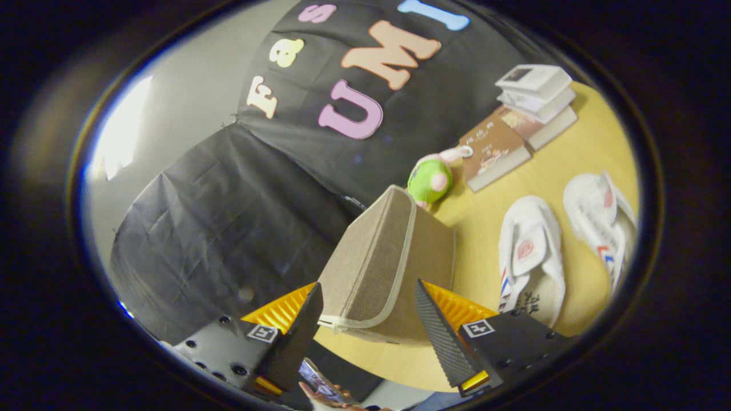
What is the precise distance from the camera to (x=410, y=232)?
0.28m

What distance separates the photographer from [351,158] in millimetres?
909

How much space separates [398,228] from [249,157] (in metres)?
1.09

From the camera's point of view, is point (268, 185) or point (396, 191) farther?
point (268, 185)

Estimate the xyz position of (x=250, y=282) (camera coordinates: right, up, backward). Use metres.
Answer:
(-0.552, -0.376, -0.693)

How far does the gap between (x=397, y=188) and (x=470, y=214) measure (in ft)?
0.57

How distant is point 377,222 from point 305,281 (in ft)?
2.48

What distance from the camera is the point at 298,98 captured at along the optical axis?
70.2cm

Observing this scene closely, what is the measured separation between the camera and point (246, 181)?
2.853 feet

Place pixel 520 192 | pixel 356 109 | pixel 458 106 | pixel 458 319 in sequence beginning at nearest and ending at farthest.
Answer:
1. pixel 458 319
2. pixel 520 192
3. pixel 458 106
4. pixel 356 109

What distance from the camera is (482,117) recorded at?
0.55 metres

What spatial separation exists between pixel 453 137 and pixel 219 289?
1.30 metres

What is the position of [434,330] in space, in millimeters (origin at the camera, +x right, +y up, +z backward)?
(38, -78, -83)

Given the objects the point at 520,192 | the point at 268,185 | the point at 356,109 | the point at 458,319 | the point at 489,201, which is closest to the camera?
the point at 458,319

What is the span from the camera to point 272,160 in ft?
3.27

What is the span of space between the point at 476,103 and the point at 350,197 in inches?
34.66

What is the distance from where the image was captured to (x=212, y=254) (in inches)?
25.07

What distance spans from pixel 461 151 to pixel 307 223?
826mm

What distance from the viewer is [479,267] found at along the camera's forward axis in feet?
0.85

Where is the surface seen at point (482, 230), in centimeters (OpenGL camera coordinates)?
(21.0, -3.9, -30.1)

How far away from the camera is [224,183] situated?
31.20 inches

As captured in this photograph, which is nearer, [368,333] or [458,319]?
[458,319]

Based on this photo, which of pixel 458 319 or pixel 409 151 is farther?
pixel 409 151
